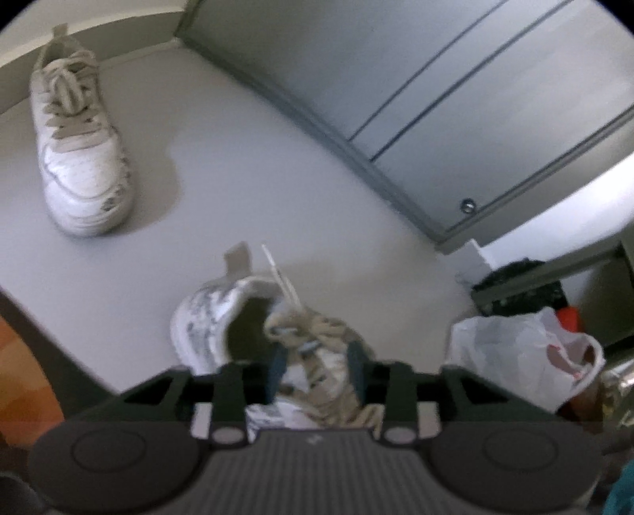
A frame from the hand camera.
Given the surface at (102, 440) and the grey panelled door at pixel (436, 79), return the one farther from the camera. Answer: The grey panelled door at pixel (436, 79).
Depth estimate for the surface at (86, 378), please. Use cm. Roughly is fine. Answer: 18cm.
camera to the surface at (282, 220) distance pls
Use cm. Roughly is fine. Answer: 38cm.
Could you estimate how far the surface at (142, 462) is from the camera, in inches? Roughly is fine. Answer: 2in.
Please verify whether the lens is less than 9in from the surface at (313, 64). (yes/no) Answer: No.
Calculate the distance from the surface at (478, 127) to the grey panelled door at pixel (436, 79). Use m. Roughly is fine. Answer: 0.11m.
